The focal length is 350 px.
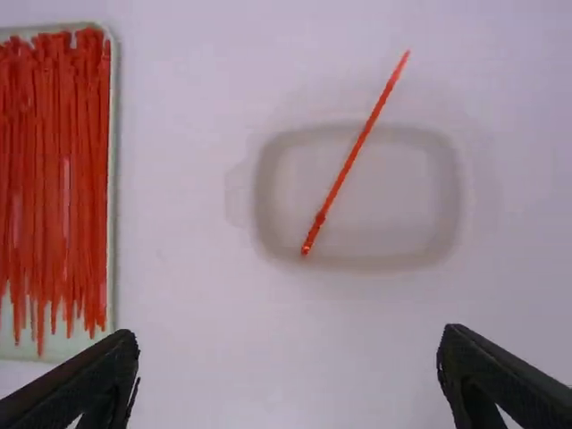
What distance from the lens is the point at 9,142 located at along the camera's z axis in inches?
15.54

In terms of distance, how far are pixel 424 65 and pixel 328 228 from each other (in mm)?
186

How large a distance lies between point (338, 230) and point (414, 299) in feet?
0.330

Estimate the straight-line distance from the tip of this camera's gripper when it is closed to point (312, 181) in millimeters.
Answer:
270

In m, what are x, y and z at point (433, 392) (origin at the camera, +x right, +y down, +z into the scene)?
(0.142, 0.170, 0.339)

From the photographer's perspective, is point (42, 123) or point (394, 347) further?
point (42, 123)

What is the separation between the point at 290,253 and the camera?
1.172ft

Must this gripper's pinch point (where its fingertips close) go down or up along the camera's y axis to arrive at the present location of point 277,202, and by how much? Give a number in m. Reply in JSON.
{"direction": "up", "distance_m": 0.051}

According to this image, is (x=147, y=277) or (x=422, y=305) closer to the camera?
(x=422, y=305)

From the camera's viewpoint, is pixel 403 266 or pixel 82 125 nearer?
pixel 403 266

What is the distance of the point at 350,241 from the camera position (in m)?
0.348

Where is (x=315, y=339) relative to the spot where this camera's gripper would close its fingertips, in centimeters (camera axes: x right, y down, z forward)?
(2.8, 8.7, 25.9)

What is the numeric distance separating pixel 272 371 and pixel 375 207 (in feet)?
0.647

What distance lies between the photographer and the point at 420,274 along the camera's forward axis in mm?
340

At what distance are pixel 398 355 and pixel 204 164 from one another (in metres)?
0.277

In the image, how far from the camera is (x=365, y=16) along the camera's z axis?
1.153ft

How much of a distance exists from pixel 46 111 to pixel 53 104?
1.1 centimetres

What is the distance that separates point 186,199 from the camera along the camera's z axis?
1.225 ft

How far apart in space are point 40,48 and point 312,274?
0.391m

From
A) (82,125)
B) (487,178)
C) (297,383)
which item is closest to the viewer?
(487,178)

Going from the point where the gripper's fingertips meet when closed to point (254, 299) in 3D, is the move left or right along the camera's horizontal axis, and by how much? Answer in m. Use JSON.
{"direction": "left", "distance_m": 0.035}

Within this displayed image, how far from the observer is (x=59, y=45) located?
38.6 cm

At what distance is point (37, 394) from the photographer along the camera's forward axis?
0.203ft

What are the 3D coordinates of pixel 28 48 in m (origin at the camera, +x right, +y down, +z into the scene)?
(-0.292, -0.192, 0.392)

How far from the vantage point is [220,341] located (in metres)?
0.367

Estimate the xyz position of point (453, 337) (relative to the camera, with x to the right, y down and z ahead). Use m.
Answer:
(0.042, 0.030, 0.088)

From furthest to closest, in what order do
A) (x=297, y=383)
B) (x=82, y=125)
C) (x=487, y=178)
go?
(x=82, y=125), (x=297, y=383), (x=487, y=178)
